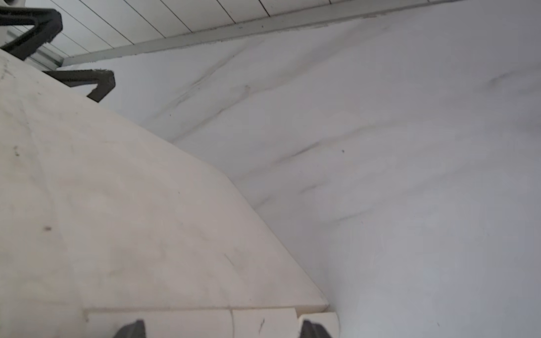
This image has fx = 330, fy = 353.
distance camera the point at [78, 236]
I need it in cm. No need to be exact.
10 centimeters
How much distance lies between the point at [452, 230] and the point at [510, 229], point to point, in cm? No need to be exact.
3 centimeters
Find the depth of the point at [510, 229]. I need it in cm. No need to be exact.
25 centimeters
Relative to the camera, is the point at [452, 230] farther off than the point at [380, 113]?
Nope
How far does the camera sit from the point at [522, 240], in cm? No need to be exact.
25 centimeters
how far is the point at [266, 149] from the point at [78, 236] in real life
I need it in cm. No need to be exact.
27 centimeters
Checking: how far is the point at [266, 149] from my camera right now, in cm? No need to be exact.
36 centimeters
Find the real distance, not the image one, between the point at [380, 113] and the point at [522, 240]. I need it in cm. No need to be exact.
13 centimeters
